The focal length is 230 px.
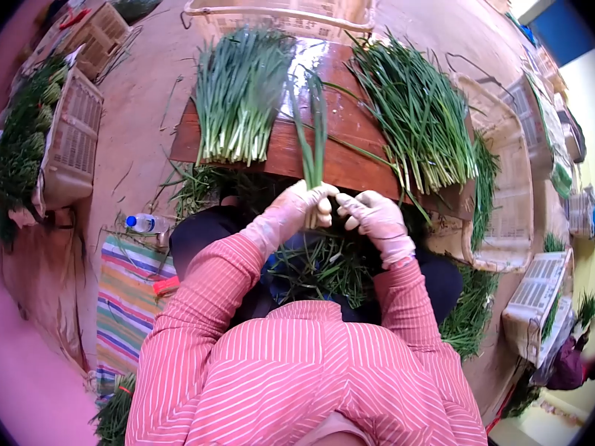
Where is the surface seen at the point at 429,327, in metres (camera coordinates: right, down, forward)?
(0.206, 0.161, 0.283)

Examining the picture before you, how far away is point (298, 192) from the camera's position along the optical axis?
1.191 ft

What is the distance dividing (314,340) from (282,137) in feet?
1.33

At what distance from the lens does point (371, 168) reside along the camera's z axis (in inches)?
18.32

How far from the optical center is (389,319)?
1.074ft

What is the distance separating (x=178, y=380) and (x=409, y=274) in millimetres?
328

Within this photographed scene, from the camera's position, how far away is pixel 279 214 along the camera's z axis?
0.34 meters

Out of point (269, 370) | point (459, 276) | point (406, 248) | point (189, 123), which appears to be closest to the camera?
point (269, 370)

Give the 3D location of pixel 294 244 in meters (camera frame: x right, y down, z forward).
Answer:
(-0.006, 0.053, 0.557)

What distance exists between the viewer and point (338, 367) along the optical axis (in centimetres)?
19.2

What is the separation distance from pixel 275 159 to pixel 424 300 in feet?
1.27

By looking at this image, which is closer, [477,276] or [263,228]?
[263,228]

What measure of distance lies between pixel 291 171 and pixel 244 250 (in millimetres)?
220

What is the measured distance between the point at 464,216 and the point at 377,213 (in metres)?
0.33

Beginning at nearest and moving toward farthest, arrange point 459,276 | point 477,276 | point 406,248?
point 406,248 → point 459,276 → point 477,276

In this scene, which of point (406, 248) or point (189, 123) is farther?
point (189, 123)

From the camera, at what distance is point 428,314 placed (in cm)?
29.0

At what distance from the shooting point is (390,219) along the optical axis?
317 millimetres

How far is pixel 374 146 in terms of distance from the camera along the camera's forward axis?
1.534 ft

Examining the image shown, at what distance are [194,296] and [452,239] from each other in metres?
0.68

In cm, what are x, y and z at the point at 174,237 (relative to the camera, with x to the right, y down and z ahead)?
(-20.5, 2.4, 34.3)

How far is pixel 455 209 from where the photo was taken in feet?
1.53
